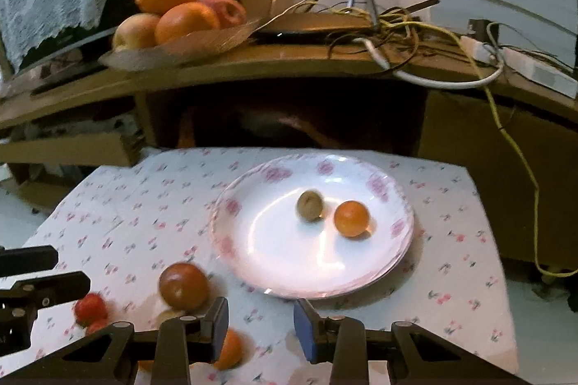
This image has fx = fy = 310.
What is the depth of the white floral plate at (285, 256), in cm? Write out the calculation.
Physical span ~ 17.9 cm
Opposite edges: (209, 226), (413, 226)
Span in the image = 413 - 209 = 204 px
Depth = focal length * physical span / span in the image = 310 * 17.9 / 204 = 27.2 cm
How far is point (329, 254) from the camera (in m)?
0.266
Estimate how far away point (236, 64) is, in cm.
33.2
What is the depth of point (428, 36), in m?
0.480
